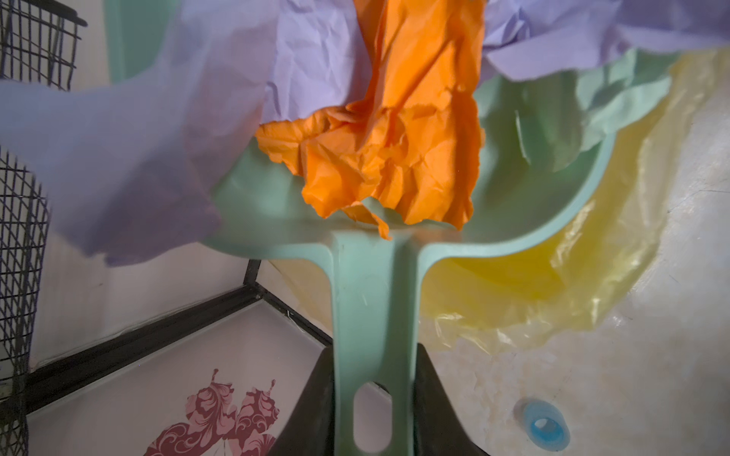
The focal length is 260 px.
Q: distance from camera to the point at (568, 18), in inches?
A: 2.7 in
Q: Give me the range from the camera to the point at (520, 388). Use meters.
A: 0.357 m
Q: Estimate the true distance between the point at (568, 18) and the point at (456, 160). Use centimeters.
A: 4.3 cm
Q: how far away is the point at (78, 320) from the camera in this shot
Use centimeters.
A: 31.5 cm
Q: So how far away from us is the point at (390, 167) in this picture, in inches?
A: 3.3 in
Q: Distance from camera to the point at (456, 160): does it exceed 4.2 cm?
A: yes
